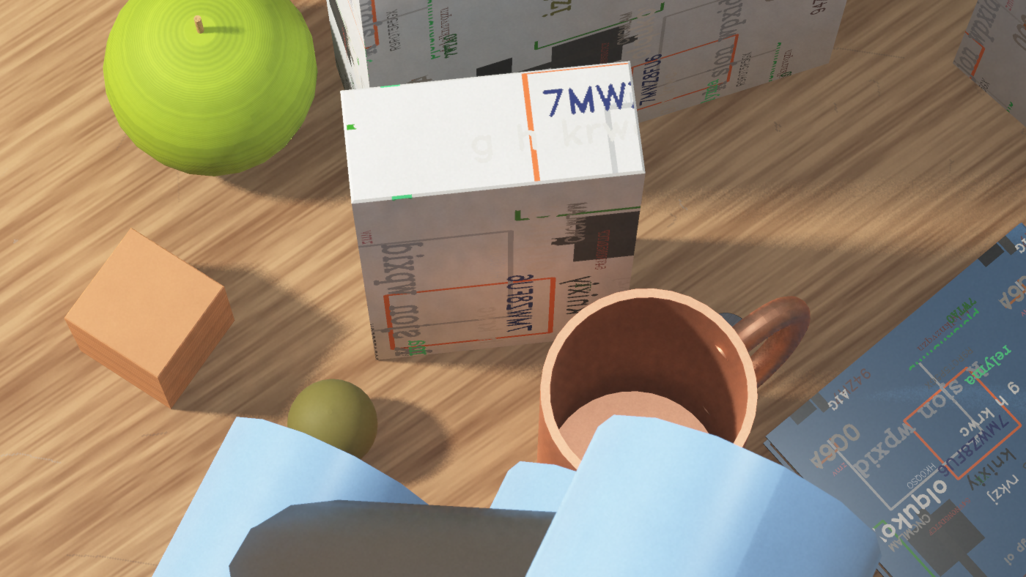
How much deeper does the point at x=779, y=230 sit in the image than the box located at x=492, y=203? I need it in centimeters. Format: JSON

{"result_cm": 16.0}

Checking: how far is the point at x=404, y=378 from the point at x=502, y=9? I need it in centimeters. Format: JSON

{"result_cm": 16.8}

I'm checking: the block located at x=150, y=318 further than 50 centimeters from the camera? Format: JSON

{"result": true}

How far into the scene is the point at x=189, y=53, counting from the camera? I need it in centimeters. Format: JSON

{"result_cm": 95.1}

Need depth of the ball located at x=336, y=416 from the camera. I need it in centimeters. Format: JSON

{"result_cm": 95.0}

